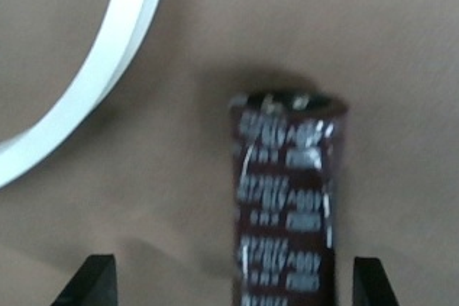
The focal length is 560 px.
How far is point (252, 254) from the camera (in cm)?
14.2
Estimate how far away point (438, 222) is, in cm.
16.4
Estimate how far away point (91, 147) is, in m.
0.159
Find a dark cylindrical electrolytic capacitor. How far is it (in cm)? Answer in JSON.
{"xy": [290, 215], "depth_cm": 13.8}
